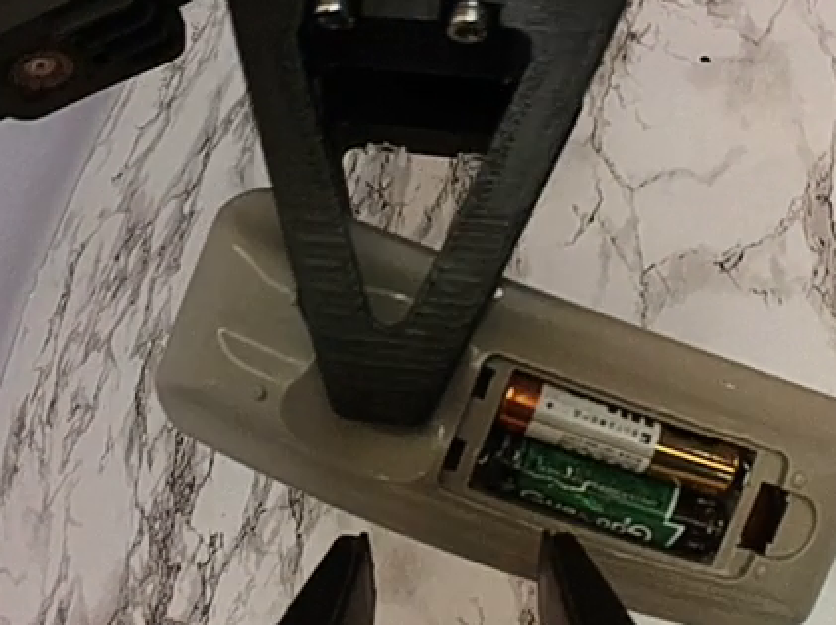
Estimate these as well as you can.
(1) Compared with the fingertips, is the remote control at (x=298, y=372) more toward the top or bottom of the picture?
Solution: top
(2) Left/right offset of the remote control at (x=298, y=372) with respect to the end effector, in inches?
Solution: 1.0 in to the left
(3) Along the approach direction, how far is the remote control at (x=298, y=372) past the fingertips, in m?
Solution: around 0.022 m
